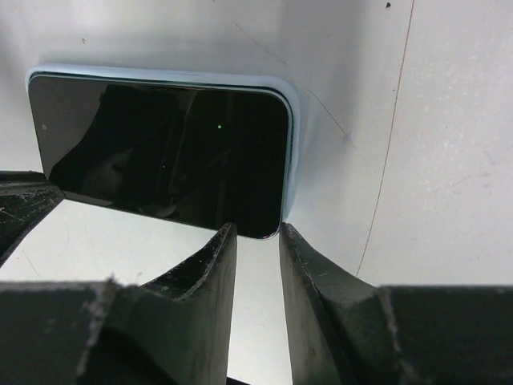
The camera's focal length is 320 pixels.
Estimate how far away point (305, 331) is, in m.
0.067
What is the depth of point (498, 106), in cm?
12.1
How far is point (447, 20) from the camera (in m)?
0.116
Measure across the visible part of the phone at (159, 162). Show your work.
Real size ≈ 8.1 cm
Edges: (156, 217), (165, 70)
Size in pixels = sqrt((165 - 156)^2 + (217 - 70)^2) = 147 px
